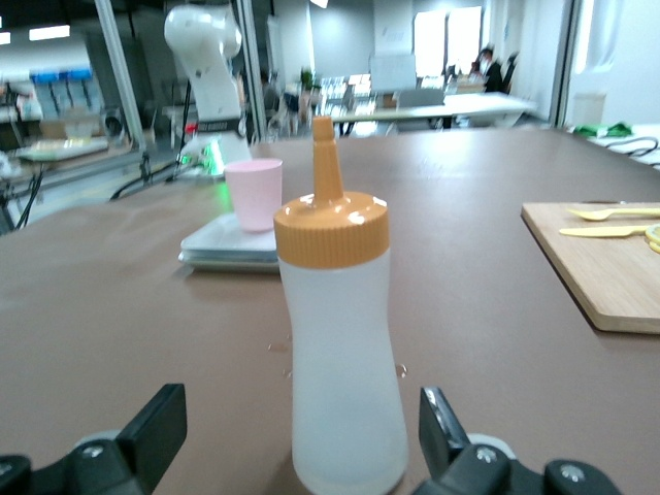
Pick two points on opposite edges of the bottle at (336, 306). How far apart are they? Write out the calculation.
Actual size ≈ 4.6 cm
Edges: (289, 310), (387, 303)
Size in the image = √((387 − 289)² + (310 − 303)²) = 98 px
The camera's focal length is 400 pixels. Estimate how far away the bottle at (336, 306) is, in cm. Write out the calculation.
Depth = focal length × actual size / size in the image = 400 × 4.6 / 98 = 18.8 cm
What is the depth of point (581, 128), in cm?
137.0
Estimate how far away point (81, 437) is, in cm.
27.4
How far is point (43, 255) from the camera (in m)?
0.61
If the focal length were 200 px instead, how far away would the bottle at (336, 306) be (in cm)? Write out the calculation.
Depth = focal length × actual size / size in the image = 200 × 4.6 / 98 = 9.4 cm
